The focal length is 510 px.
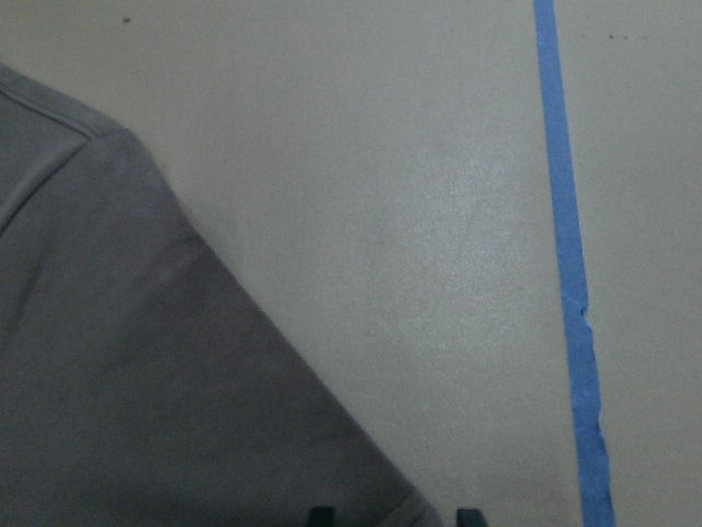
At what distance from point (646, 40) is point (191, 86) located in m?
0.226

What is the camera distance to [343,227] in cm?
20.7

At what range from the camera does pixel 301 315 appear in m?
0.190

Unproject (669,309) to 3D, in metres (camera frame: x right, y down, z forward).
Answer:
(0.118, 0.018, 0.189)

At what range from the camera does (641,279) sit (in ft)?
0.637

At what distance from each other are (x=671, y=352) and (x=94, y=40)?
297 mm

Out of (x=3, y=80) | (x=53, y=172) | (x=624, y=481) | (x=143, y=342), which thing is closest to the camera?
(x=624, y=481)

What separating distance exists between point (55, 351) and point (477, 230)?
0.167 metres

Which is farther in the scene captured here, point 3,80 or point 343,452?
point 3,80

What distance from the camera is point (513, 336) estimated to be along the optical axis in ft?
0.607

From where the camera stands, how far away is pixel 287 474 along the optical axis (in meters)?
0.165

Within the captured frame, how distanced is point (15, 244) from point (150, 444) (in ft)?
0.336

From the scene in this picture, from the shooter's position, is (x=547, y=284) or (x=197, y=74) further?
(x=197, y=74)

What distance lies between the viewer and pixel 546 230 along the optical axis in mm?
205

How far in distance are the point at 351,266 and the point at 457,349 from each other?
51 mm

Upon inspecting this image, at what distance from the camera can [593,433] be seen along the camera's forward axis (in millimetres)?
169

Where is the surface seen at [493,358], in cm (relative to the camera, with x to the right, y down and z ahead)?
(5.0, 3.5, 18.2)

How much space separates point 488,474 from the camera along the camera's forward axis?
164 mm

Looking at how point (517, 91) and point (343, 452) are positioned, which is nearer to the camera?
point (343, 452)

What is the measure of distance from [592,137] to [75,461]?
0.240m

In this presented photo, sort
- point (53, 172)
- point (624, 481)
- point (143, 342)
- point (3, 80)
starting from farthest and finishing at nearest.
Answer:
point (3, 80) > point (53, 172) > point (143, 342) > point (624, 481)

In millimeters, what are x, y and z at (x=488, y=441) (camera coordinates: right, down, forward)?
(45, 60, 169)

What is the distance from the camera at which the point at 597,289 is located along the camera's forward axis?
19.3 cm
